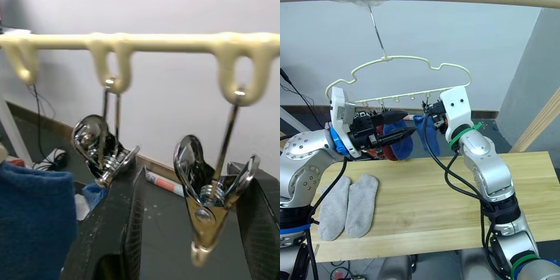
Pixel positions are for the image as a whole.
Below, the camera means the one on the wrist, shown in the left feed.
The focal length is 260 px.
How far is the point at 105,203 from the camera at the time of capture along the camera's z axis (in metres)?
0.074

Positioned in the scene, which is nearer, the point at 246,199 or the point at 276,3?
the point at 246,199

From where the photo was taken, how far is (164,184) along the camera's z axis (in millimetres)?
1077

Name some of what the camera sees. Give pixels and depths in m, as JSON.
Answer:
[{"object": "bare metal clip", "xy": [208, 192], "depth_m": 0.083}]

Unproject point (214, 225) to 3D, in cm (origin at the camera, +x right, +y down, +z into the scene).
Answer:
(2.5, 2.9, 8.5)

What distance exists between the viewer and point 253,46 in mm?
80

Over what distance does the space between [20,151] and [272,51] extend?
3.849 ft

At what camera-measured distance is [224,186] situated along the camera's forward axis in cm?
8.4

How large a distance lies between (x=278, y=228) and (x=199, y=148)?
0.039m

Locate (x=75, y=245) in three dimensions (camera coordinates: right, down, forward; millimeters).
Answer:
(-15, 26, 64)

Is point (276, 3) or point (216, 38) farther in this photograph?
point (276, 3)

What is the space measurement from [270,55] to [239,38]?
12 millimetres

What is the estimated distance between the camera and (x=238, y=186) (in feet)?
0.257

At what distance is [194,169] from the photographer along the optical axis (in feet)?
0.294

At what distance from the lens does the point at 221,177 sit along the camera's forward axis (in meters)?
0.085

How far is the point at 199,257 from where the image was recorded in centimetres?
11.2

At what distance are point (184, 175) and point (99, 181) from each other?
2.8 centimetres
